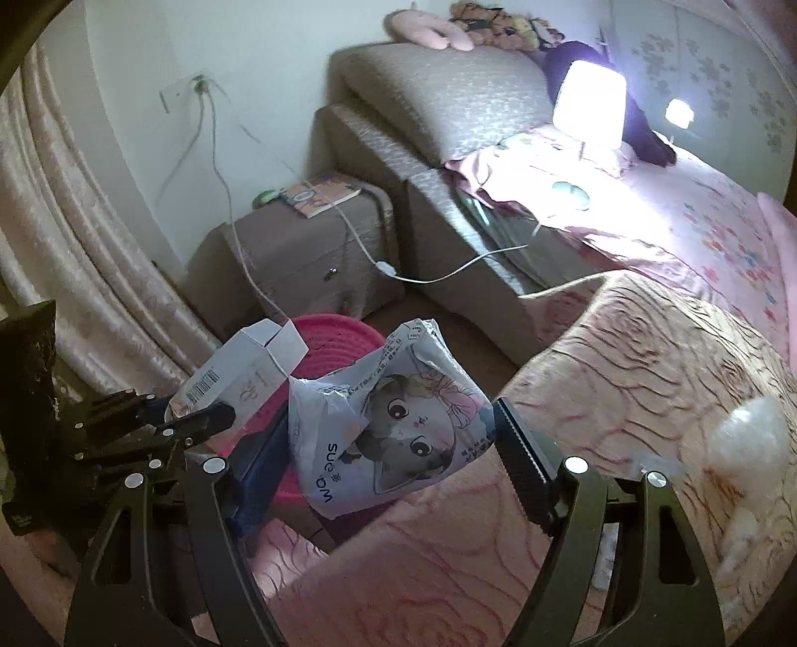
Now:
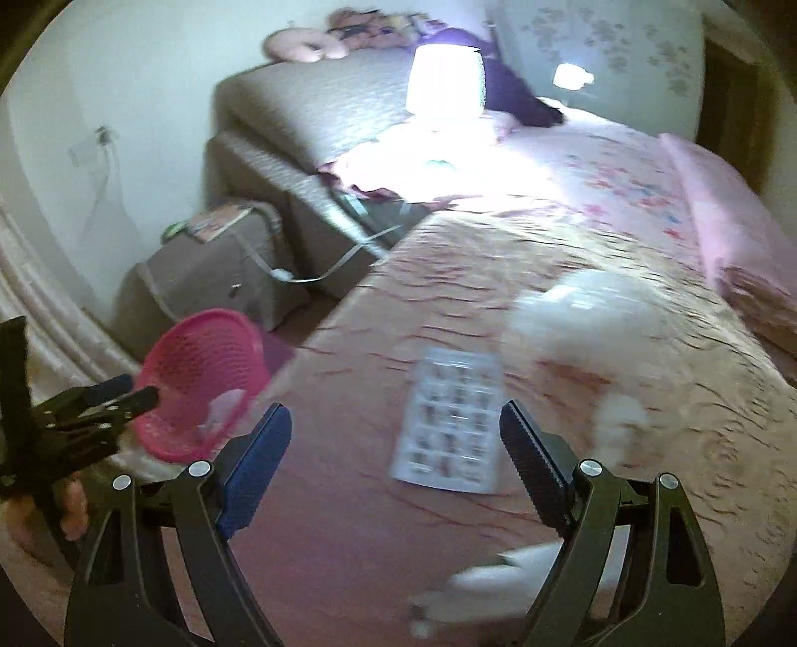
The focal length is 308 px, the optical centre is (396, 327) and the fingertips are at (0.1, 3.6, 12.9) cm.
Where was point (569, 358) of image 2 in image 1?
[728, 472]
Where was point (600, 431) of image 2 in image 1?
[727, 541]
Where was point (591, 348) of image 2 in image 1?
[746, 468]
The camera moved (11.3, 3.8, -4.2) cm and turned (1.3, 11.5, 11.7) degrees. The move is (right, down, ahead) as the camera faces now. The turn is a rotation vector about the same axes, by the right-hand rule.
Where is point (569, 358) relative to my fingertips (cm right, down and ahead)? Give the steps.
Match in image 1: (728, 472)
Lens distortion: too large to triangulate
Depth ≈ 18.0 cm
Right of the camera ≈ 11.4 cm
Down from the camera ≈ 2.0 cm
Offset = (right, down, depth) − fingertips = (11.4, 2.0, 18.0) − (0.1, 3.6, 12.9) = (11.3, -1.6, 5.1) cm
Would closing now pinch that exact spot? no
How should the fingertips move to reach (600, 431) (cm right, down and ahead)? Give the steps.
Match in image 1: (727, 541)
Lens distortion: too large to triangulate
Depth ≈ 14.2 cm
Right of the camera ≈ 11.8 cm
Down from the camera ≈ 6.0 cm
Offset = (right, down, depth) − fingertips = (11.8, 6.0, 14.2) − (0.1, 3.6, 12.9) = (11.7, 2.4, 1.3) cm
Would closing now pinch that exact spot? no
